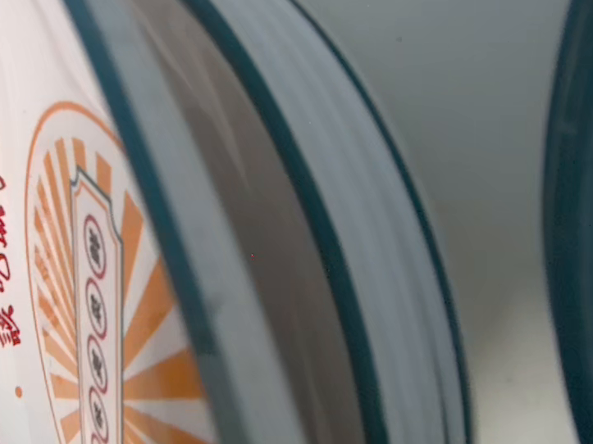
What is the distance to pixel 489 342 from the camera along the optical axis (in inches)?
4.61

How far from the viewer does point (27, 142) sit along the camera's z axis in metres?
0.128

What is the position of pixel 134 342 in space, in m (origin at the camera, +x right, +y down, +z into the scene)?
(-0.033, 0.023, 0.107)

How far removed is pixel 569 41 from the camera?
76 millimetres

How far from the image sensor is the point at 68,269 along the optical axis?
0.128 meters

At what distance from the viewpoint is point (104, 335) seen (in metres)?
0.118

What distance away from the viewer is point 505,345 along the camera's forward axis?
115 mm

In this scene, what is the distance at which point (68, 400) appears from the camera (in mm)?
146

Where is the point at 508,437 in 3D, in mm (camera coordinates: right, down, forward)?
(39, 39, 119)

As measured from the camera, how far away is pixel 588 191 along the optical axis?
0.077 metres

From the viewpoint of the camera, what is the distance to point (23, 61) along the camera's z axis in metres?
0.113

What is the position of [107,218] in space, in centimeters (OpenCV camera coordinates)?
(-3.9, -0.1, 10.7)
